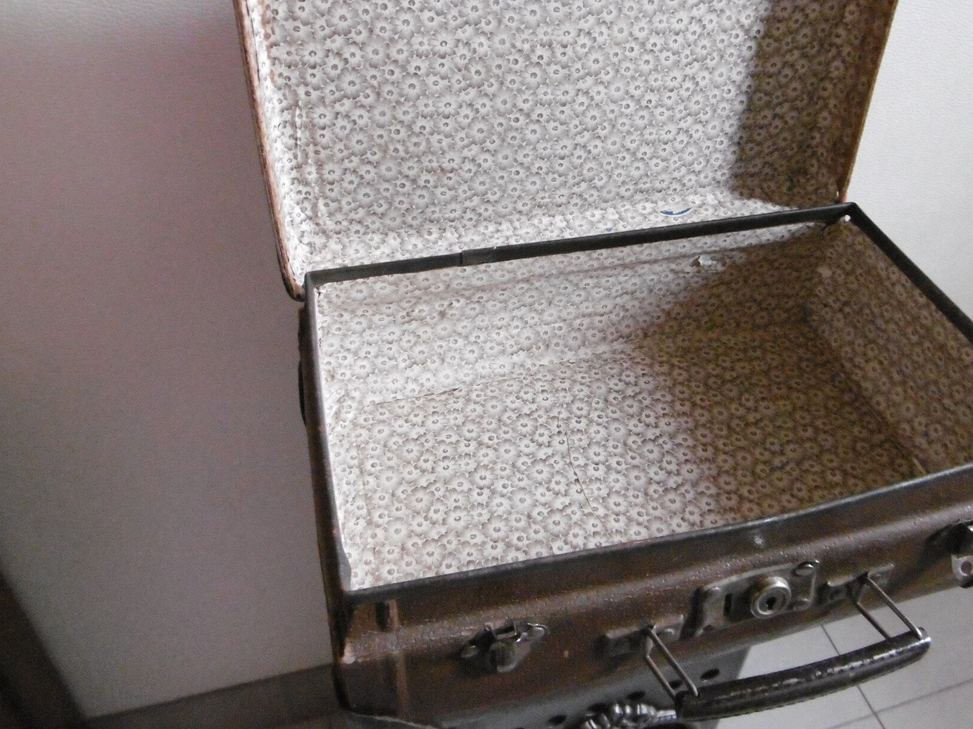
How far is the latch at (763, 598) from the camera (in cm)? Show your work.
Edges: (694, 610), (817, 580)
Actual size ≈ 6.5 cm
Size in the image = √((817 − 694)² + (610 − 580)²) = 127 px
Focal length ≈ 840 px
Depth = focal length × actual size / size in the image = 840 × 6.5 / 127 = 43.0 cm
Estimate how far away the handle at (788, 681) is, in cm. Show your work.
Edges: (677, 714), (930, 645)
Actual size ≈ 12.8 cm
Size in the image = √((930 − 677)² + (714 − 645)²) = 262 px
Depth = focal length × actual size / size in the image = 840 × 12.8 / 262 = 41.0 cm
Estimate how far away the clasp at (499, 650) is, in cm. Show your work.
Edges: (460, 656), (547, 627)
Actual size ≈ 4.2 cm
Size in the image = √((547 − 460)² + (656 − 627)²) = 92 px
Depth = focal length × actual size / size in the image = 840 × 4.2 / 92 = 38.3 cm
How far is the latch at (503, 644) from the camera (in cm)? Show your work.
Edges: (460, 655), (547, 631)
Actual size ≈ 4.2 cm
Size in the image = √((547 − 460)² + (655 − 631)²) = 90 px
Depth = focal length × actual size / size in the image = 840 × 4.2 / 90 = 39.2 cm
